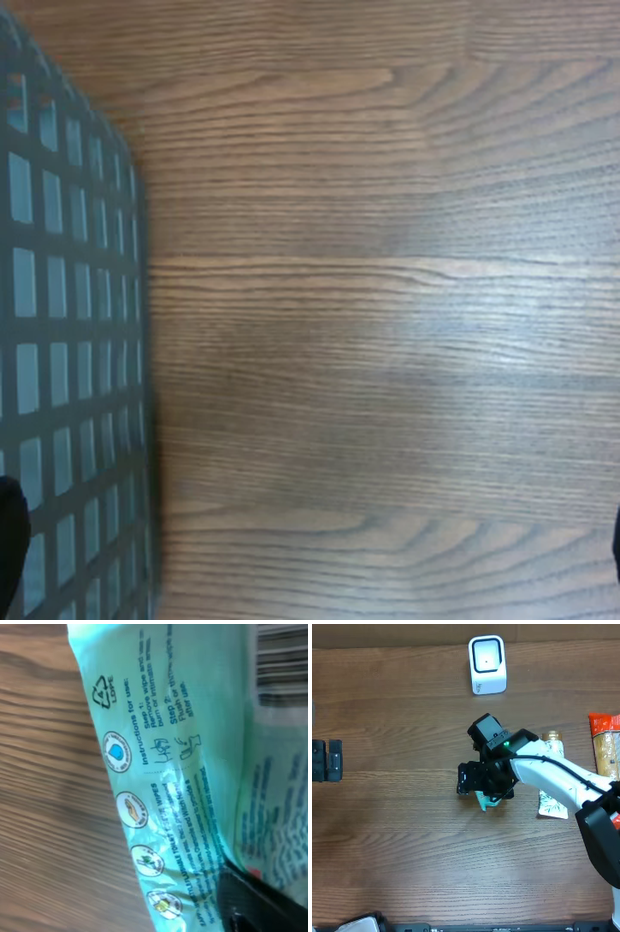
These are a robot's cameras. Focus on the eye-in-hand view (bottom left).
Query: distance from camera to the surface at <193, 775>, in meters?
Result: Approx. 0.089 m
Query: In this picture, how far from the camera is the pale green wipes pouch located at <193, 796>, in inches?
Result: Approx. 3.5 in
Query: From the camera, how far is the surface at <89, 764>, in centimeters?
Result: Approx. 11.4 cm
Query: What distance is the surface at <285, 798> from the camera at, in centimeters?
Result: Approx. 8.7 cm
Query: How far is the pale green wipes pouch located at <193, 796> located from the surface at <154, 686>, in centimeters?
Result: Approx. 3.5 cm
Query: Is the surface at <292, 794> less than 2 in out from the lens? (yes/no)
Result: No
